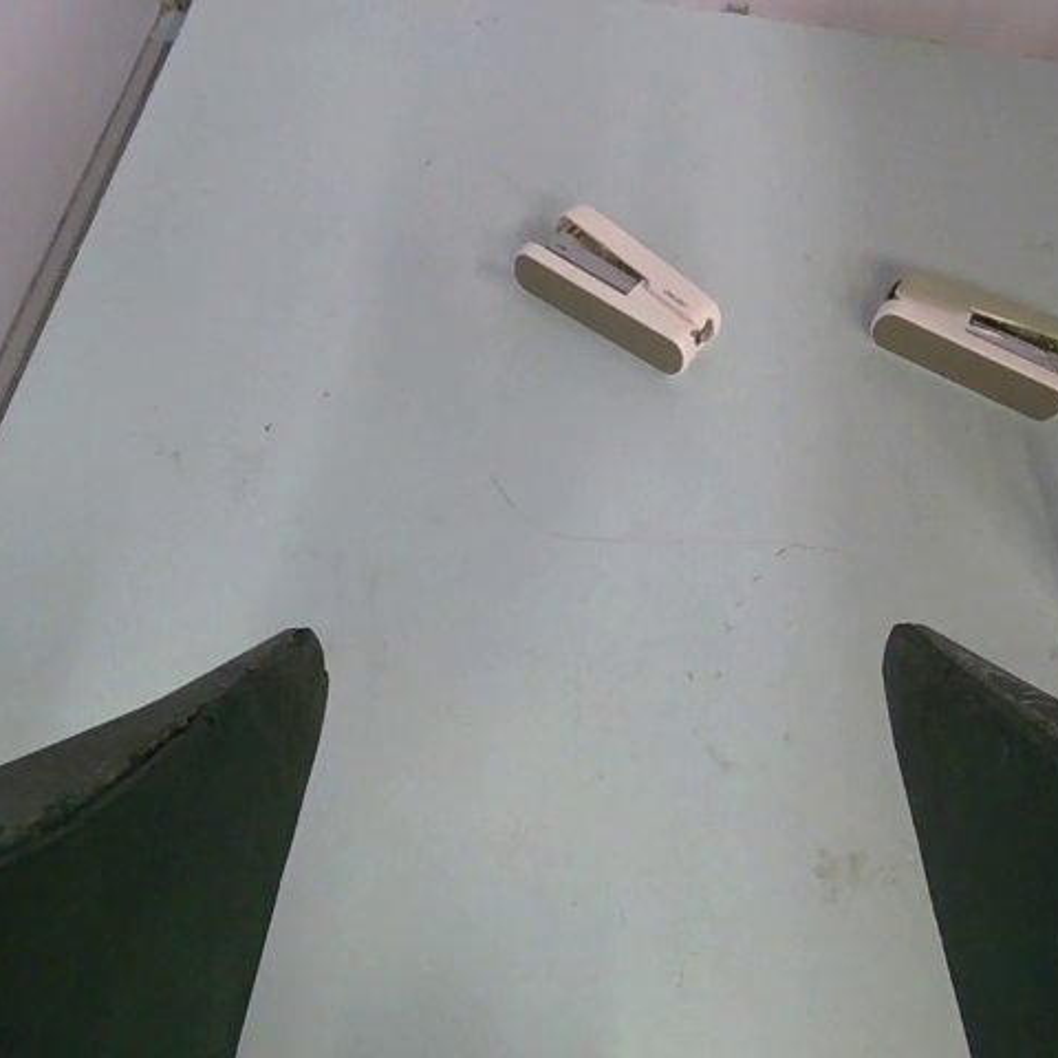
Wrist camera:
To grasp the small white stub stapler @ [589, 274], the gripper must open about 4.9 cm.
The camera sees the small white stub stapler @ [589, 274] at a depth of 47.2 cm.
